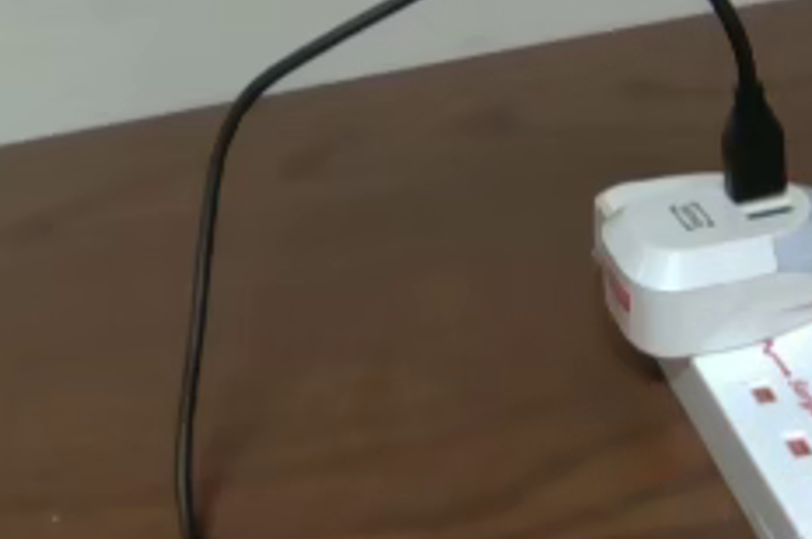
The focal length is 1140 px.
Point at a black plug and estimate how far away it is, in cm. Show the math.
Pixel: (754, 162)
Endpoints: (748, 86), (758, 197)
Size in the image = sqrt((758 - 748)^2 + (197 - 86)^2) = 111 px
Physical size: about 3.3 cm
Depth = focal length * physical size / size in the image = 1140 * 3.3 / 111 = 33.9 cm
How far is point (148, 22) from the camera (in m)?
0.59
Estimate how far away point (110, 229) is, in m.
0.52
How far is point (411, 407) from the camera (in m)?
0.37
